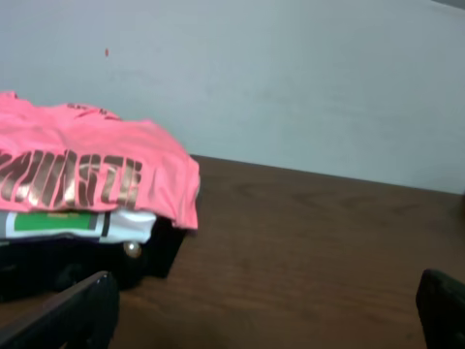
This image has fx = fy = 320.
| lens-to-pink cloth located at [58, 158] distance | 32.0 centimetres |
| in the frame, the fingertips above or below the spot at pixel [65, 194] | below |
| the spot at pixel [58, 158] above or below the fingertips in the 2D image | above |
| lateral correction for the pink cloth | left by 20.8 centimetres |
